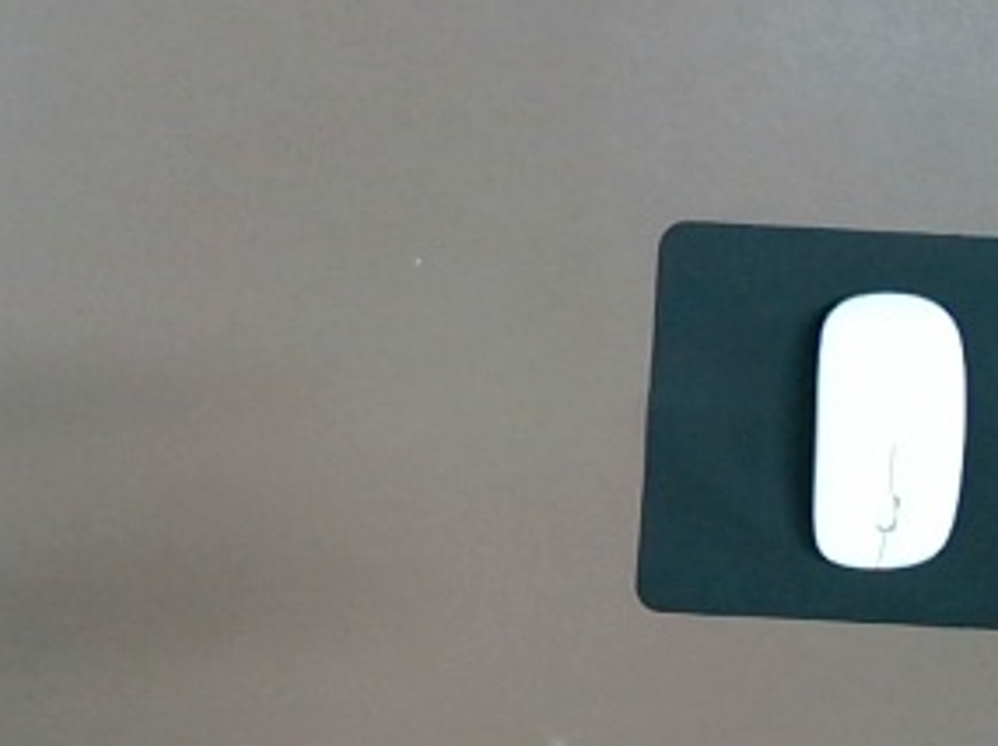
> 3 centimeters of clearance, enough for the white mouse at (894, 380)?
no
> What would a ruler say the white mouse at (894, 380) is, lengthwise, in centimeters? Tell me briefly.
The estimate for the length of the white mouse at (894, 380) is 11.0 centimeters.
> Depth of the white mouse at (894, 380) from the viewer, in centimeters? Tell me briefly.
The range from the camera to the white mouse at (894, 380) is 53.3 centimeters.
